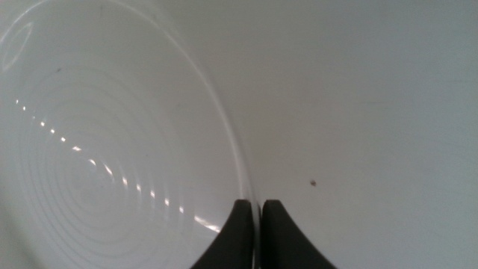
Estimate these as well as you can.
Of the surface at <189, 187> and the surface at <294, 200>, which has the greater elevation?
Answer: The one that's higher is the surface at <189, 187>.
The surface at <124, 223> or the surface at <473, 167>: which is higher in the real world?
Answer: Of the surface at <124, 223> and the surface at <473, 167>, the surface at <124, 223> is higher.
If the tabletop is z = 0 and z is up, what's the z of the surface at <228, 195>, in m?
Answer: Relative to the tabletop, the height of the surface at <228, 195> is 0.031 meters.
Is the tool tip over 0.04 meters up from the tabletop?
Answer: Yes
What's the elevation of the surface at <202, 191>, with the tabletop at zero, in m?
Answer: Measured up from the tabletop, the surface at <202, 191> is at 0.037 meters.
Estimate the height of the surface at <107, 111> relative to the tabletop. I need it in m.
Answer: The surface at <107, 111> is 0.051 meters above the tabletop.
